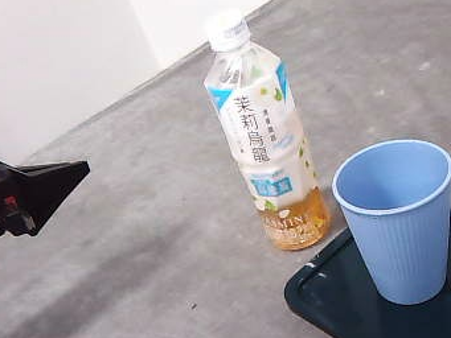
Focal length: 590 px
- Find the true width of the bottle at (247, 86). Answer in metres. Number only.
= 0.059
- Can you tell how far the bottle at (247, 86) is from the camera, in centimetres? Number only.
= 42.4
